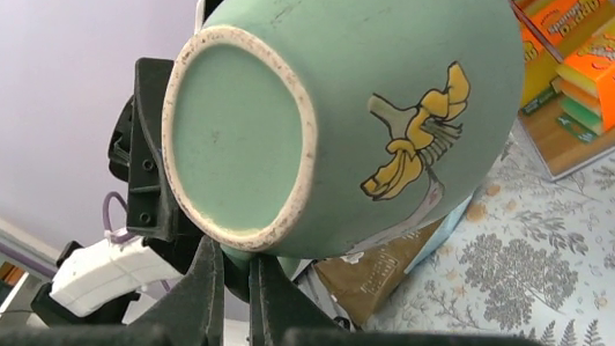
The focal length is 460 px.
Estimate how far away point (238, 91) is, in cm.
9.5
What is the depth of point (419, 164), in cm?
10.0
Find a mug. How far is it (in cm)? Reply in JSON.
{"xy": [341, 101], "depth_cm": 8.6}
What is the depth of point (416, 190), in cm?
10.4
